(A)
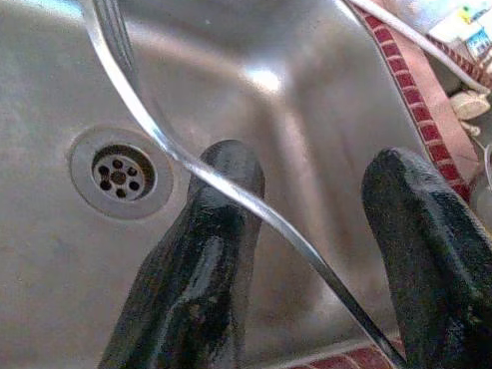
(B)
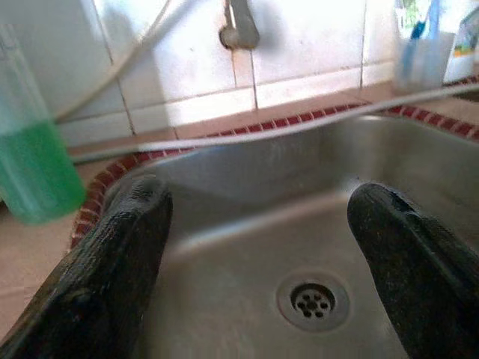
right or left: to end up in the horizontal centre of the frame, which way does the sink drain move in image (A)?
right
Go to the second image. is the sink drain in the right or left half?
right
